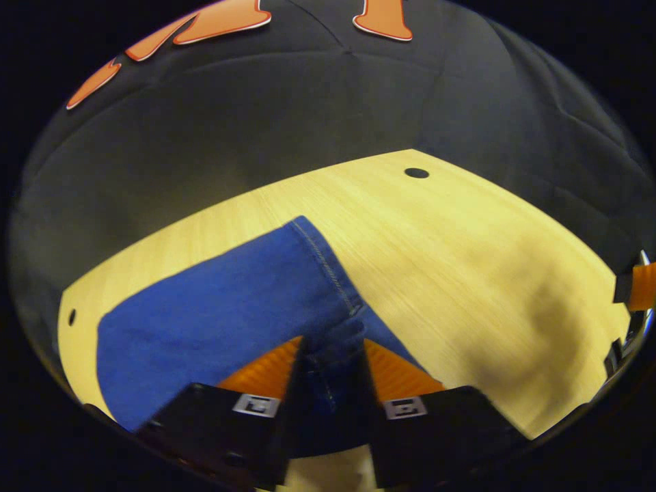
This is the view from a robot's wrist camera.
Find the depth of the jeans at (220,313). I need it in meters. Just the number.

0.204

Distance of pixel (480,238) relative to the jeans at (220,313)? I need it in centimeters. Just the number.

35.3

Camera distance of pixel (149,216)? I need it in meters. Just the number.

0.348

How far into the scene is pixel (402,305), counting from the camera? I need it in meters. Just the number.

0.206

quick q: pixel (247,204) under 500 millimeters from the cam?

Yes.

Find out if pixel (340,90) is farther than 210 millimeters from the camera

Yes.

